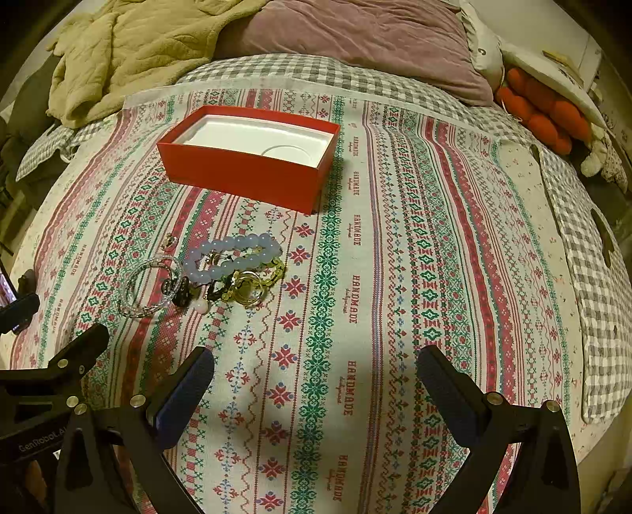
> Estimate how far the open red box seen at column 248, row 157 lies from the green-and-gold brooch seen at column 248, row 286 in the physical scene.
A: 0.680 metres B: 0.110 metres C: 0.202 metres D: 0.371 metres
B: 0.110 metres
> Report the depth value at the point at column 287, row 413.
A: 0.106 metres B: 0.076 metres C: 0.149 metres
C: 0.149 metres
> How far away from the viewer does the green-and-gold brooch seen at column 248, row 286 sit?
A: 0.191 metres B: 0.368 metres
A: 0.191 metres
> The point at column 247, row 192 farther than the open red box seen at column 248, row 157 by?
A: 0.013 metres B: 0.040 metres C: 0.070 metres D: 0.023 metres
B: 0.040 metres
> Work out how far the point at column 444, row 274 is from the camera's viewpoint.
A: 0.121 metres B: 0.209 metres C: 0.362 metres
B: 0.209 metres
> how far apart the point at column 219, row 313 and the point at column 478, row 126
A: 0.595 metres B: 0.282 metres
A: 0.595 metres
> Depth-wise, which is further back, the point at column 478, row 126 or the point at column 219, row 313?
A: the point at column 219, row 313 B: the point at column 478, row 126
B: the point at column 478, row 126
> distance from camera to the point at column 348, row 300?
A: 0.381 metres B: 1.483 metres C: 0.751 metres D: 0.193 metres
D: 0.193 metres
